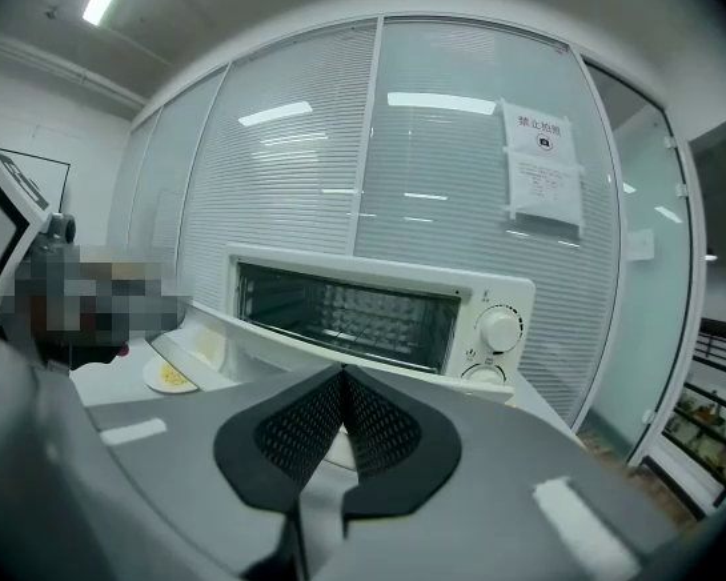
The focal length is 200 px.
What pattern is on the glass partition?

thin horizontal stripes

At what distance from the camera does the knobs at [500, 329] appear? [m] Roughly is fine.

~0.18 m.

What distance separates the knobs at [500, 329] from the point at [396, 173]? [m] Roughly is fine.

~0.64 m.

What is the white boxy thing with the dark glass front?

It is a countertop toaster oven.

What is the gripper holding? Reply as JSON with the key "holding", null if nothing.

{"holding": null}

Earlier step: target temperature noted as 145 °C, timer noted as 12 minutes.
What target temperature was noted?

145 °C

